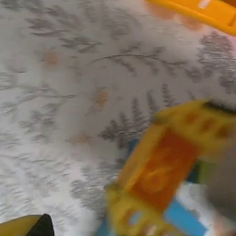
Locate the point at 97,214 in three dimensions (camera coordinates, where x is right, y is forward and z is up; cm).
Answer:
(-1.8, 33.2, -8.7)

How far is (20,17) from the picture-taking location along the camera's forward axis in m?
0.329

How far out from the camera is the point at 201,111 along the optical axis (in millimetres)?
209

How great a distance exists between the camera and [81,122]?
0.337 m

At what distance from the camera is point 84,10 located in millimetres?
352

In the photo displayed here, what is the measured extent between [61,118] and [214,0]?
0.634 feet

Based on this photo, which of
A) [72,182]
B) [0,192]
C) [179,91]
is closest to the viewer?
[0,192]

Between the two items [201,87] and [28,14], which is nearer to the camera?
[28,14]

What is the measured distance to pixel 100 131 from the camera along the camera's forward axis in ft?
1.124

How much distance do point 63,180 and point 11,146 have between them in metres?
0.054

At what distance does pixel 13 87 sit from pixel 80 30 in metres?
0.085

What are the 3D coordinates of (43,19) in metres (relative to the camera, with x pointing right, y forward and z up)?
(-0.069, 0.336, 0.093)

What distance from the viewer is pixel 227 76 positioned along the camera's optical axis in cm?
40.4

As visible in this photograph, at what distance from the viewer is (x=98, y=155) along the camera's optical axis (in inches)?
13.33

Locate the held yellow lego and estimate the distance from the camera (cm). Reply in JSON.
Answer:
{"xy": [167, 169], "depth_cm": 21.7}

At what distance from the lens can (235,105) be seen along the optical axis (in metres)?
0.403

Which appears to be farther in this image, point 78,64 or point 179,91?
point 179,91

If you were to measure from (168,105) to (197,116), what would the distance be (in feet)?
0.539
